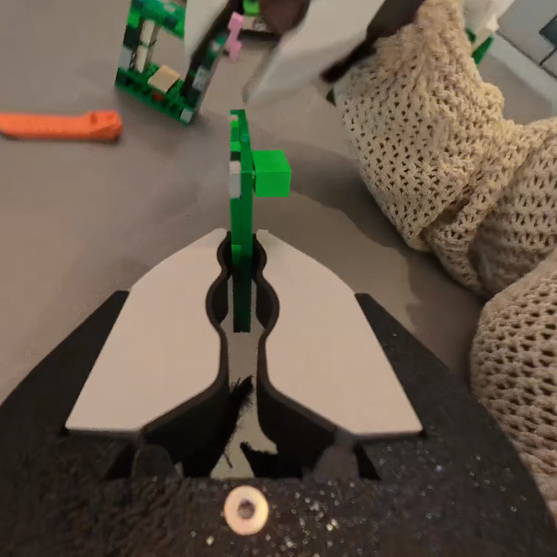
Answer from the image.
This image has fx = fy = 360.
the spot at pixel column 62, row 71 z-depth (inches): 9.5
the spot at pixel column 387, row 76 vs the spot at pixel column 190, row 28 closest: spot at pixel column 190, row 28
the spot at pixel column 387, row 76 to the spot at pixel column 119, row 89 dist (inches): 8.0
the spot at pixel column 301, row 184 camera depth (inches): 12.7
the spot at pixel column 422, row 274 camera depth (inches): 13.5
